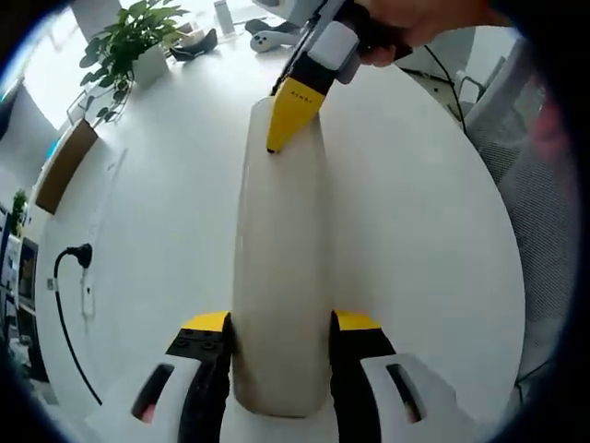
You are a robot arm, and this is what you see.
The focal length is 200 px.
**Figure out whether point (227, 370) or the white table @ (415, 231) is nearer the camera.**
point (227, 370)

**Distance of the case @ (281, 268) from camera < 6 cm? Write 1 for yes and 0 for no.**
0

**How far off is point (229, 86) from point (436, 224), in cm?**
approximately 36 cm

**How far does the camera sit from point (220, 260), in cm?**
approximately 15 cm

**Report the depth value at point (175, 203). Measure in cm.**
approximately 18 cm

